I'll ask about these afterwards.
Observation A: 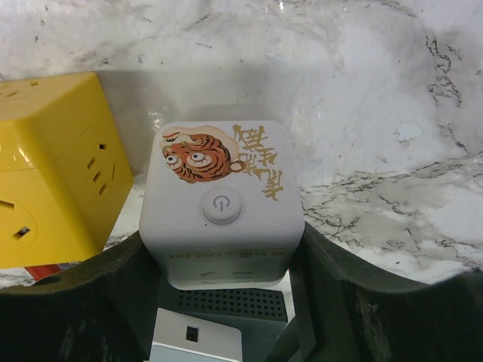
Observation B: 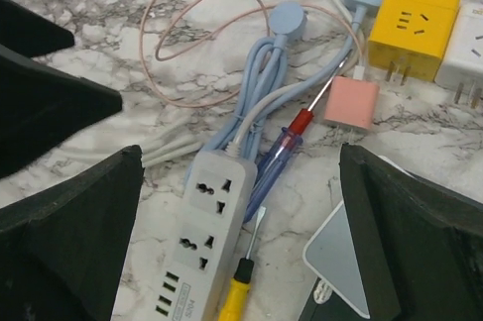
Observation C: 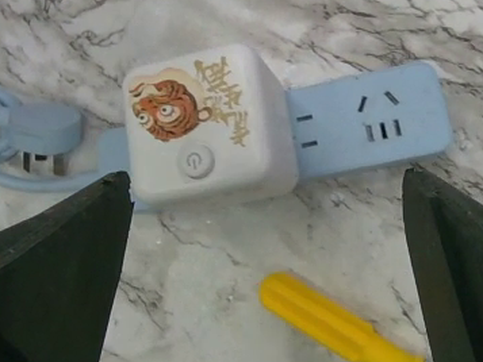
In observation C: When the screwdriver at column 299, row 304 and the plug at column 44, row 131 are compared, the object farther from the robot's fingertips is the plug.
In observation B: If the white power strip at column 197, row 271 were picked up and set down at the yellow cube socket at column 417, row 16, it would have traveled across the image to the right.
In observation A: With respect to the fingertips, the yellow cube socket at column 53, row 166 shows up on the left side of the frame.
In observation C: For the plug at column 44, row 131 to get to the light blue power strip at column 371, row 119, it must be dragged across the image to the right.
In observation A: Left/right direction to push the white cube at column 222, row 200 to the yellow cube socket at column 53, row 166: left.
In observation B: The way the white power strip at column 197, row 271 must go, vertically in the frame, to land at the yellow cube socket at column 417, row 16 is up.
